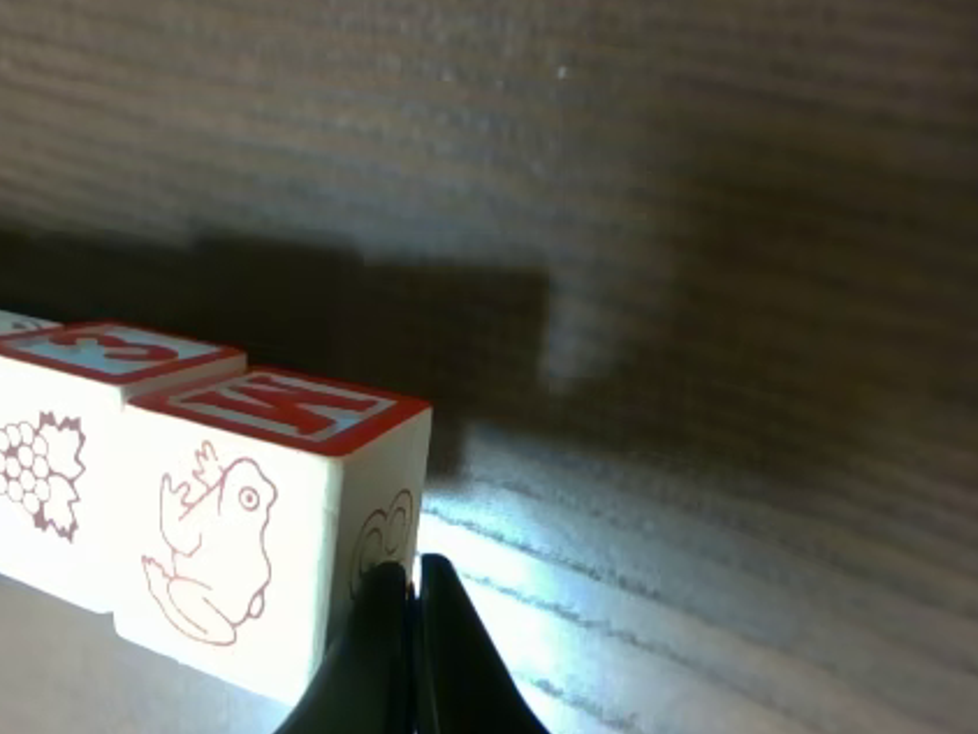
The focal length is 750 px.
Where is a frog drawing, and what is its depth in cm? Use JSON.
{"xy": [207, 570], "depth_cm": 8.4}
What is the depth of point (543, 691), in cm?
12.4
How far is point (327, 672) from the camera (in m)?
0.066
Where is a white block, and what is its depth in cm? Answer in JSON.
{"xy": [47, 383], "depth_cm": 9.3}
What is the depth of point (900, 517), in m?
0.104
